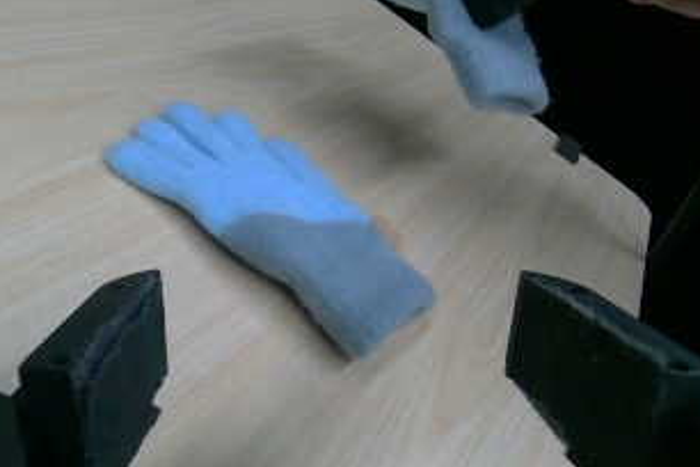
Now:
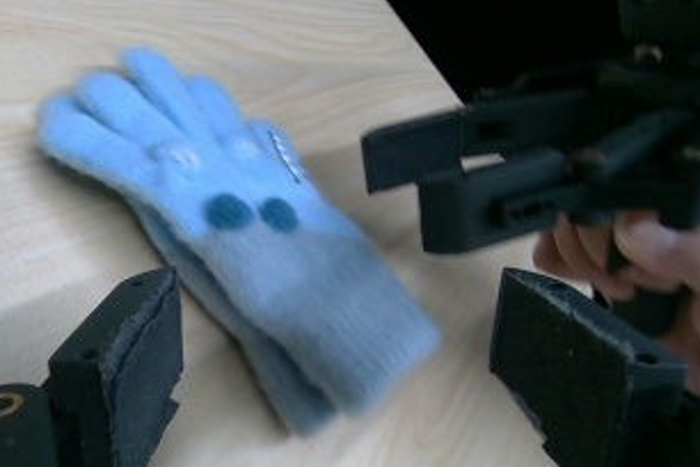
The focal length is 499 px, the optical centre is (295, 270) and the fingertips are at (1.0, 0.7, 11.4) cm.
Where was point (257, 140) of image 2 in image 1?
[272, 153]
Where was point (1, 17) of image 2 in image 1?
[60, 98]
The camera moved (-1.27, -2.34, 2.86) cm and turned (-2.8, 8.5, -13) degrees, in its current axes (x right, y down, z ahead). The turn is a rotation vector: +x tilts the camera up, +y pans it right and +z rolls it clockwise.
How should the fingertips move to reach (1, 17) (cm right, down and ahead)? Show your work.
Same point in image 1: (60, 98)
Lens distortion: small
Corrected for the turn = (60, 98) rotated by (2.8, -8.5, 13) degrees = (10, -8)
Shift in y = -8 - 17 = -25 px
Pixels from centre = -8 - 270 = -278 px
Depth = (focal length * move down - pixels from centre * move ahead) / shift = (499 * (-2.34) - (-278) * 2.86) / (-25) = (-1167.66 - (-795.08)) / (-25) = -372.58 / (-25) = 14.9 cm
Right of the camera ~ -8.9 cm
Down from the camera ~ -7.6 cm
From the fingertips = (right, down, depth) - fingertips = (-8.9, -7.6, 14.9) - (1.0, 0.7, 11.4) = (-9.9, -8.3, 3.5) cm
If I closed now, would that point be between the fingertips? no
